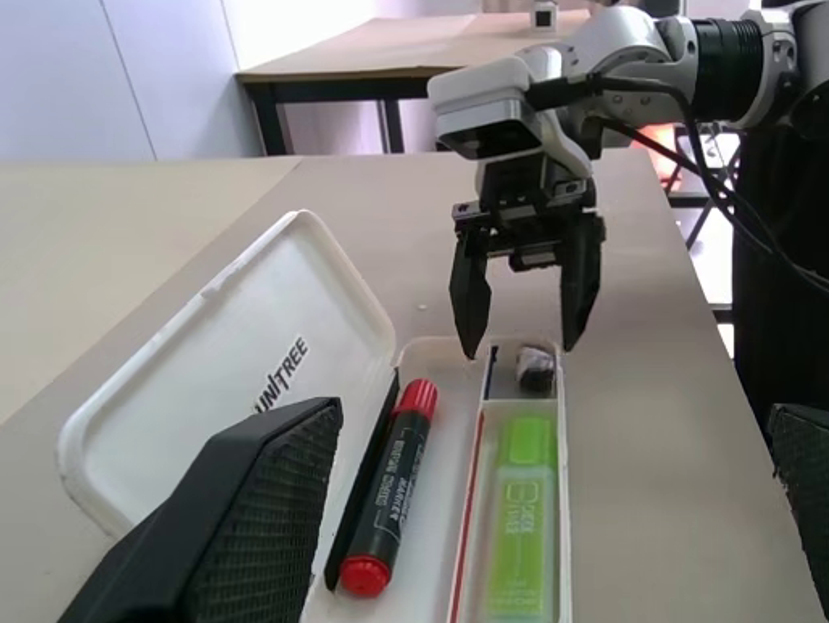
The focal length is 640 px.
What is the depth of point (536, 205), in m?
0.33
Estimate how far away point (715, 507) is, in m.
0.26
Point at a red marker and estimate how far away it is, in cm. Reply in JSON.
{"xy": [389, 483], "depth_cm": 26.1}
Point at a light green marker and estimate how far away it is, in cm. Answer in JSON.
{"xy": [521, 526], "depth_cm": 24.6}
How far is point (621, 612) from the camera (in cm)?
22.2
